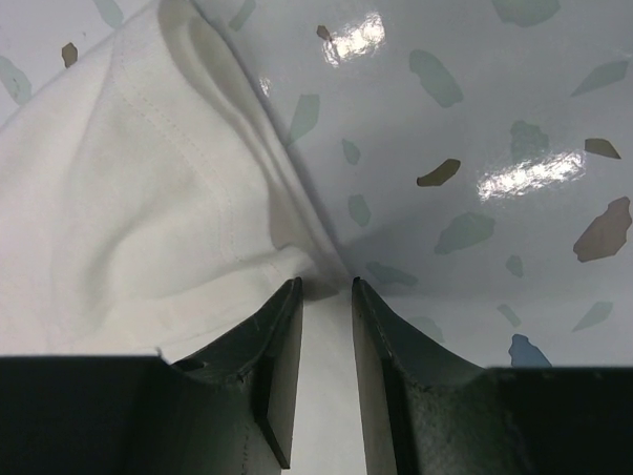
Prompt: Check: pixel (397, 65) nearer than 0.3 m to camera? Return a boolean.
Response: true

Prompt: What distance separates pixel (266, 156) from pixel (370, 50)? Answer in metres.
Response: 0.05 m

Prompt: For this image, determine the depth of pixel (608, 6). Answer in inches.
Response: 4 in

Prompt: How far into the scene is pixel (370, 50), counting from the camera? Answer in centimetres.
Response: 12 cm

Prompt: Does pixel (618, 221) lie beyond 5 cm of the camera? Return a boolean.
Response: true

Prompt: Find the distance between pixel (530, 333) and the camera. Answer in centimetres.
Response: 14 cm

